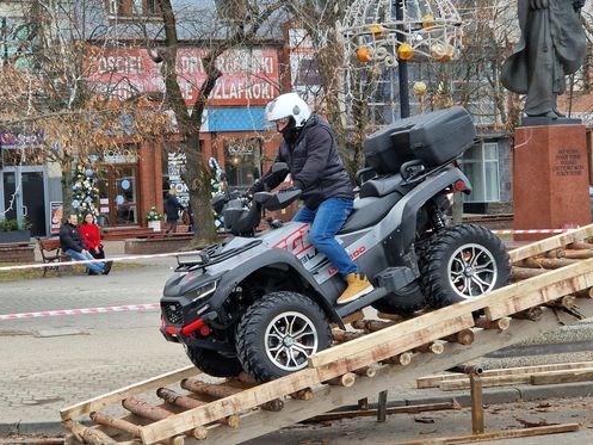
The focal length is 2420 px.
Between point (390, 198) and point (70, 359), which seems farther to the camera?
point (70, 359)

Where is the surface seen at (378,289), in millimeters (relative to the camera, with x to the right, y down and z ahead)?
(594, 482, 17506)

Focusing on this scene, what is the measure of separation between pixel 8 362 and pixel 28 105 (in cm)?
1182

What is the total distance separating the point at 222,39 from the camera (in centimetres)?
5849

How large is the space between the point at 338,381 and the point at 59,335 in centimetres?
1622

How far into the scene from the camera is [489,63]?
79.1 m

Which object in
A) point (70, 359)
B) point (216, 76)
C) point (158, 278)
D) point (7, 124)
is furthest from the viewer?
point (216, 76)

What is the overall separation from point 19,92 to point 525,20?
9.06 metres

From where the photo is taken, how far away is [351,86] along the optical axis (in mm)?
54263

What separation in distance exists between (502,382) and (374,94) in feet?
145

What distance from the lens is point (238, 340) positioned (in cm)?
1628

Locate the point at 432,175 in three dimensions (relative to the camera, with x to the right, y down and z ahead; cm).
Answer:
(102, -35, 1828)

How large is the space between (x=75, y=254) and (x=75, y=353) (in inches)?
979

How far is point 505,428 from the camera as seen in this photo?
1889cm

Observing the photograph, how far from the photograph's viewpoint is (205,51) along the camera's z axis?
197 ft

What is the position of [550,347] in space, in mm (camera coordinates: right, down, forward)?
(2407, 1187, 22990)

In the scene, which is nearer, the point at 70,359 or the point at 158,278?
the point at 70,359

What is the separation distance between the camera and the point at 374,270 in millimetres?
17693

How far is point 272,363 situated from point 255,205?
182cm

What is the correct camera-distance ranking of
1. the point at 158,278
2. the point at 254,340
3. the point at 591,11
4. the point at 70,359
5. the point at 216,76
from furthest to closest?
the point at 591,11 → the point at 216,76 → the point at 158,278 → the point at 70,359 → the point at 254,340

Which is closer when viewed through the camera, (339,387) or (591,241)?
(339,387)

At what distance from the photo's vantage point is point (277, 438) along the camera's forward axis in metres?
19.1

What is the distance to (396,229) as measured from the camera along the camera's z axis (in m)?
17.6
